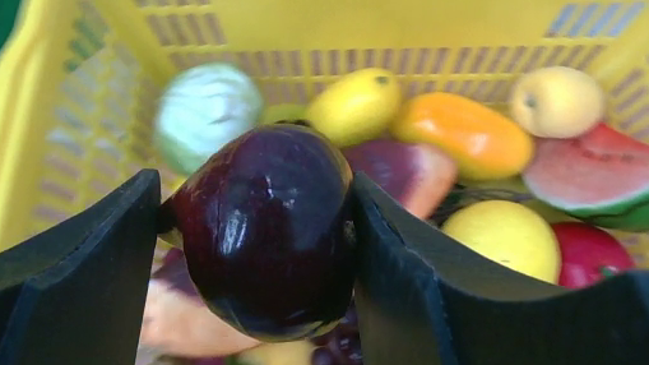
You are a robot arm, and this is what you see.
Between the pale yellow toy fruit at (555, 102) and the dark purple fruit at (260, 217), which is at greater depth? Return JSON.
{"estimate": "pale yellow toy fruit"}
